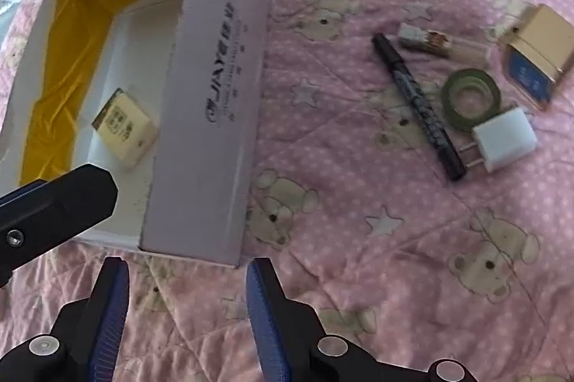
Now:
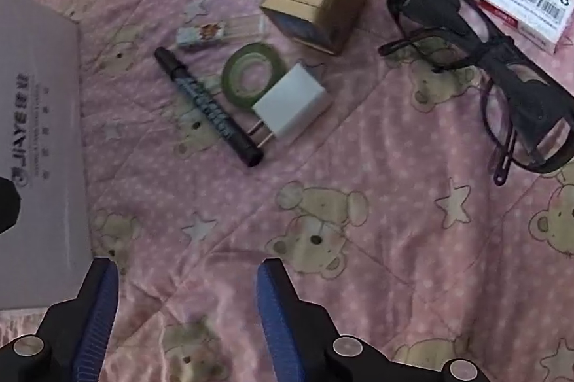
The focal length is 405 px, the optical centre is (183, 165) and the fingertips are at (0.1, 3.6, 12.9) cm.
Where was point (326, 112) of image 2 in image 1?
[526, 157]
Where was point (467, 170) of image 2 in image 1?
out of view
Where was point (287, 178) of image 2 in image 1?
[482, 202]
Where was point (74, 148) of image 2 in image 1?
[255, 97]
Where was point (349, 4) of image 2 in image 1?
[564, 73]
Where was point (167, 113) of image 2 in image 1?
[374, 99]
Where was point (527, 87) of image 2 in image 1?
out of view
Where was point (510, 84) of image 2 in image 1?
out of view
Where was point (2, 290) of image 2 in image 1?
[172, 232]
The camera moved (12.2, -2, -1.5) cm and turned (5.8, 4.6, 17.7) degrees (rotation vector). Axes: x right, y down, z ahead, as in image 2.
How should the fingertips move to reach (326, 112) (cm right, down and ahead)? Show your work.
In image 1: (526, 157)
Lens distortion: too large to triangulate
Estimated depth ≈ 24.2 cm
Right of the camera ≈ 9.0 cm
Down from the camera ≈ -3.3 cm
From the fingertips = (right, down, depth) - fingertips = (9.0, -3.3, 24.2) - (0.1, 3.6, 12.9) = (8.9, -6.9, 11.3) cm
Between the fingers? no
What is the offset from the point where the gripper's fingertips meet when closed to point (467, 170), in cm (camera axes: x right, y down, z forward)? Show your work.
In image 1: out of view, so can't triangulate
Estimated depth ≈ 18.2 cm
Right of the camera ≈ 15.6 cm
Down from the camera ≈ 0.3 cm
From the fingertips = (right, down, depth) - fingertips = (15.6, 0.3, 18.2) - (0.1, 3.6, 12.9) = (15.5, -3.3, 5.3) cm
Between the fingers? no
